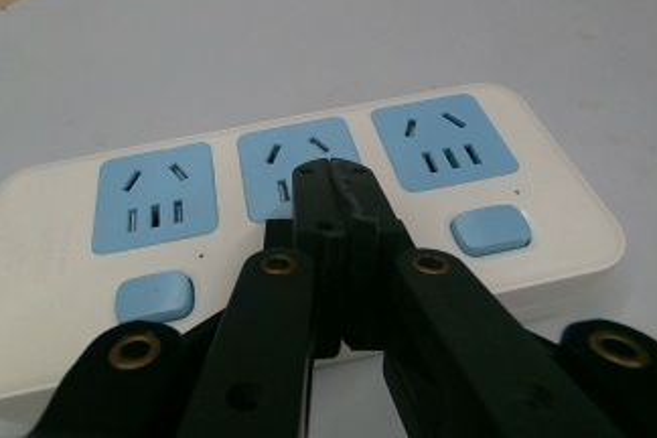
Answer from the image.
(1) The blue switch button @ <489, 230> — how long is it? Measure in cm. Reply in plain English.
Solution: About 1.9 centimeters, I think.
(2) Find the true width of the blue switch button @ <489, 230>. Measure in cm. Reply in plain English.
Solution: Close to 1.2 centimeters.
